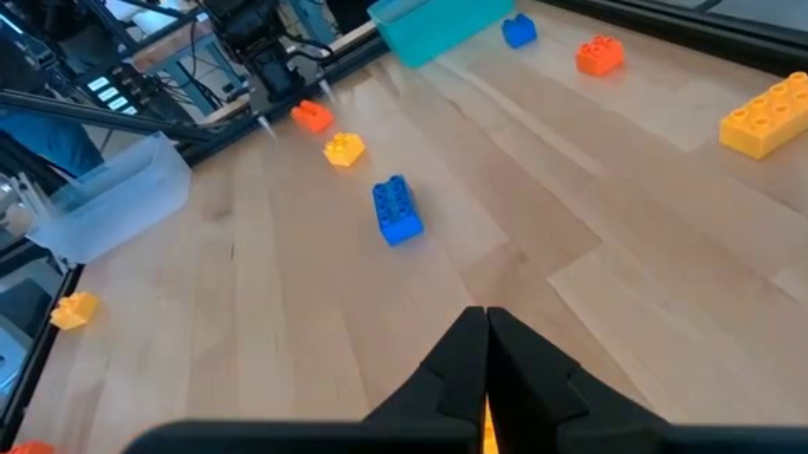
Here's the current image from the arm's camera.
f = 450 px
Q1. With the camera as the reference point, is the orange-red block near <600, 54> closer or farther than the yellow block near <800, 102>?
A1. Farther.

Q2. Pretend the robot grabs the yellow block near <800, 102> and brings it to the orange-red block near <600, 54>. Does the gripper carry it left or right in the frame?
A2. Left.

